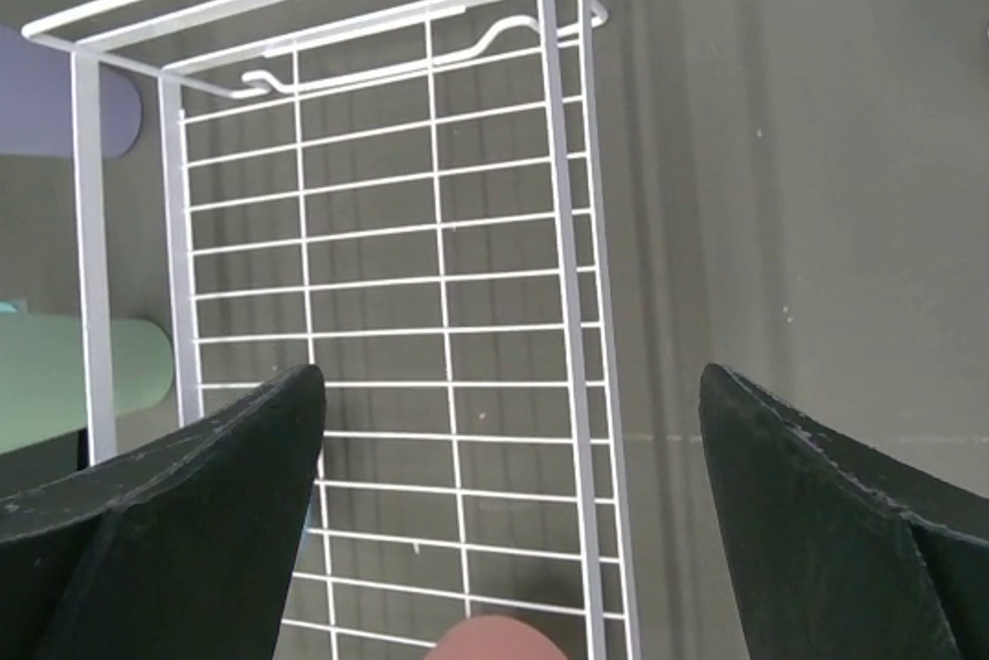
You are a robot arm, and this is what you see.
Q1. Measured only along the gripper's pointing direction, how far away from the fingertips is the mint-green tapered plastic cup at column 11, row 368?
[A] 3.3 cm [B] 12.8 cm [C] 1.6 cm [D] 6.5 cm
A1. [B]

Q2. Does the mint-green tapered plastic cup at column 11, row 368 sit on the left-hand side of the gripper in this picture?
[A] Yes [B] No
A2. [A]

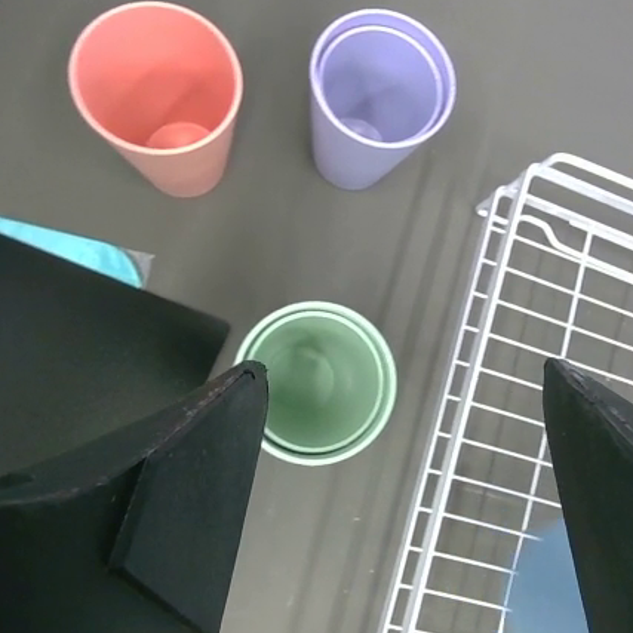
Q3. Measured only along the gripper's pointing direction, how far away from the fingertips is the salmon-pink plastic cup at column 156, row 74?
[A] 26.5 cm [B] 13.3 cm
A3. [A]

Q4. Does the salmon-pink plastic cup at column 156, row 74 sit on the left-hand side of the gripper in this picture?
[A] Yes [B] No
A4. [A]

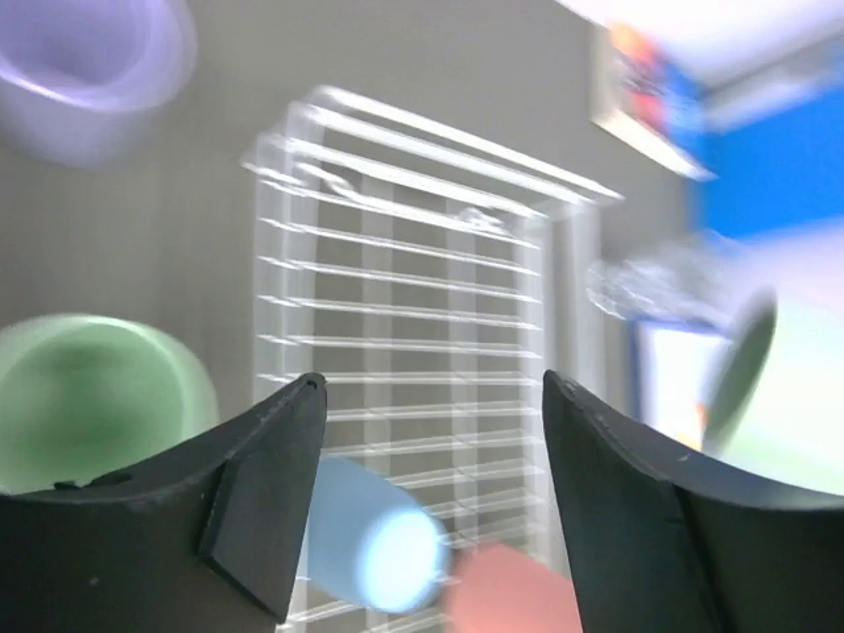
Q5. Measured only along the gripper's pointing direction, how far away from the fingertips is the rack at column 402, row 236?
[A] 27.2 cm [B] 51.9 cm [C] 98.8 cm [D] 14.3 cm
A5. [A]

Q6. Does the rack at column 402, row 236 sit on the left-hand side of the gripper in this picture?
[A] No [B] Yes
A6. [B]

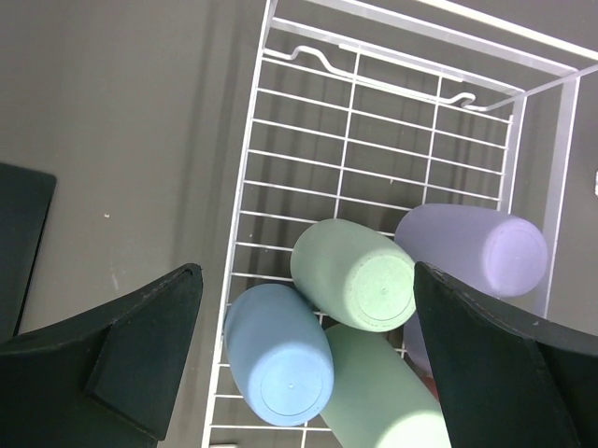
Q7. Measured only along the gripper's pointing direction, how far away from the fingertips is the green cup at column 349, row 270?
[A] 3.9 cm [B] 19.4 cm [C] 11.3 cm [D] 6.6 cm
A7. [A]

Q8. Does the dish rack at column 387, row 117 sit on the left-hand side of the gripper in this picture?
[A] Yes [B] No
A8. [B]

